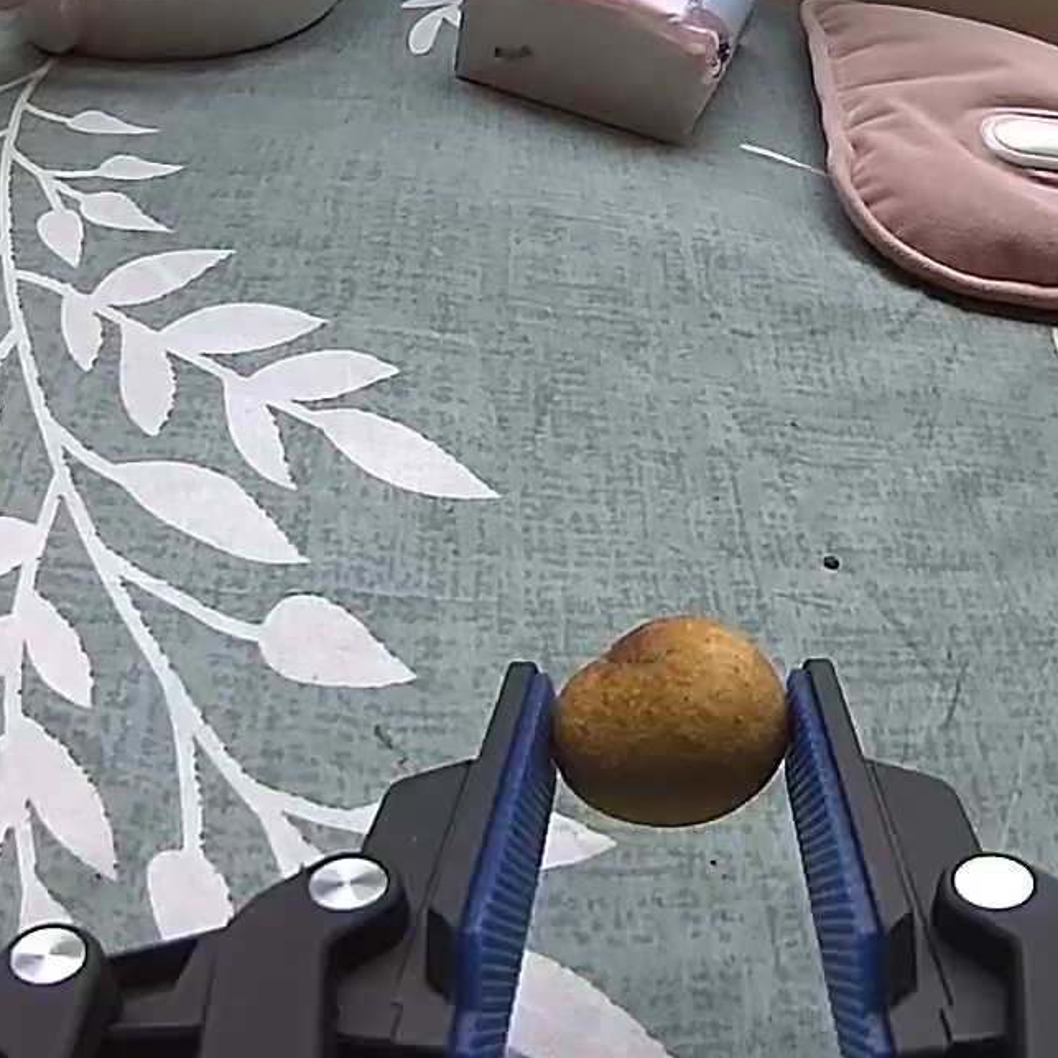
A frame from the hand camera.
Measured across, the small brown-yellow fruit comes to 2.7 centimeters.
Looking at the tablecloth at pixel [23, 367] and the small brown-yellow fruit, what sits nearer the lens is the small brown-yellow fruit.
